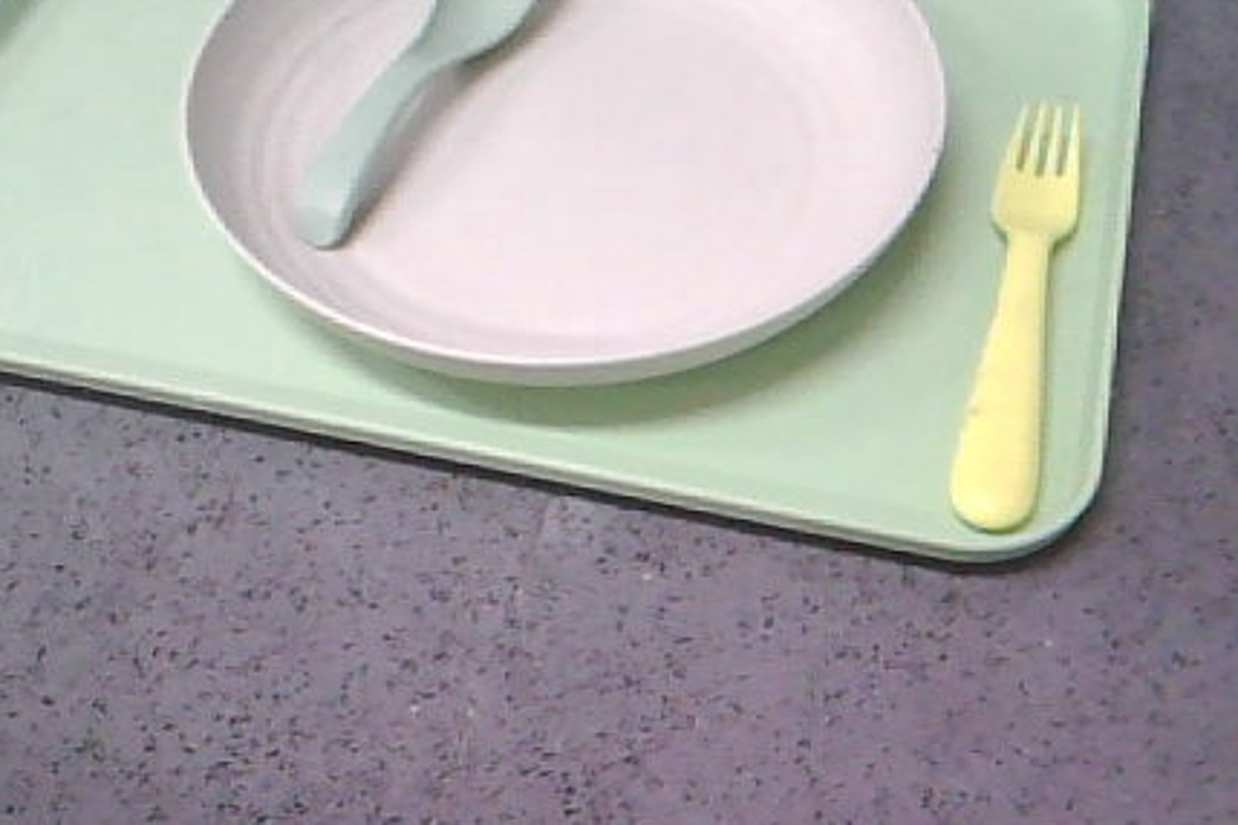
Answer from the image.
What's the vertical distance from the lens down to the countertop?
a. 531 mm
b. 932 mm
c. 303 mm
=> c.
